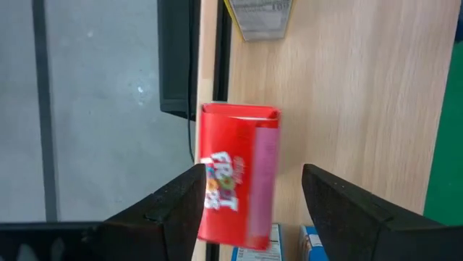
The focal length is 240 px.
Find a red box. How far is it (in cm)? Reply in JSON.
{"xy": [240, 127], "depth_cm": 10.7}
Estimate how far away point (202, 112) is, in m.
0.11
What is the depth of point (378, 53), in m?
0.21
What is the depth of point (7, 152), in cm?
128.4
